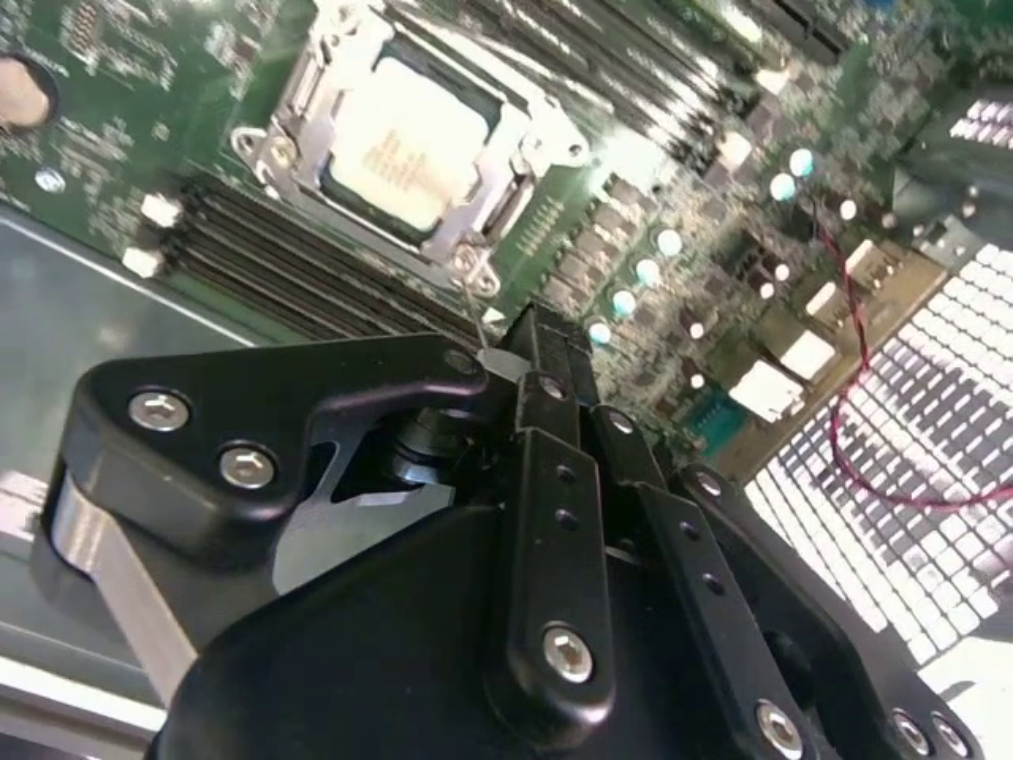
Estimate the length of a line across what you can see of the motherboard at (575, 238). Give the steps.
Real span ≈ 30.9 cm
Opposite edges: (73, 238), (985, 238)
Span in the image = 985 - 73 = 912 px
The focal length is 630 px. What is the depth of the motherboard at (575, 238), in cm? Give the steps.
Depth = focal length · real span / span in the image = 630 · 30.9 / 912 = 21.3 cm
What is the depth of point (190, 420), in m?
0.073
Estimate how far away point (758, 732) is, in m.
0.063
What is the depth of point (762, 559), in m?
0.105
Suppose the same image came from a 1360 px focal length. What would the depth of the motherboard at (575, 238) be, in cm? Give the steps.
Depth = focal length · real span / span in the image = 1360 · 30.9 / 912 = 46.1 cm
